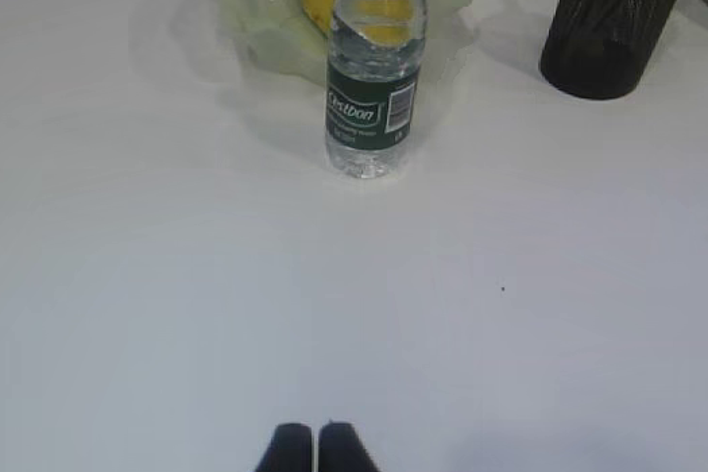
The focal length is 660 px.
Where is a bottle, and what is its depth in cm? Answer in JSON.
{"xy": [371, 91], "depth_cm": 41.5}
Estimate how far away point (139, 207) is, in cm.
46.3
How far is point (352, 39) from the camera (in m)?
0.394
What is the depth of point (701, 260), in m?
0.430
